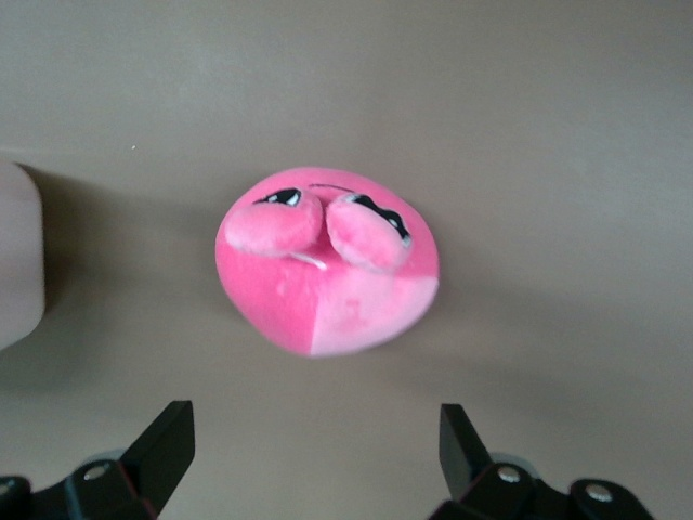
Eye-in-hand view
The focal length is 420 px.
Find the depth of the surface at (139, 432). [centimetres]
The surface at (139, 432) sits about 47.6 cm away.

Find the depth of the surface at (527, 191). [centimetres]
The surface at (527, 191) sits about 39.4 cm away.

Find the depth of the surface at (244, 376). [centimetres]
The surface at (244, 376) sits about 45.2 cm away.

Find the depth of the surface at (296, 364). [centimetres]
The surface at (296, 364) sits about 44.5 cm away.

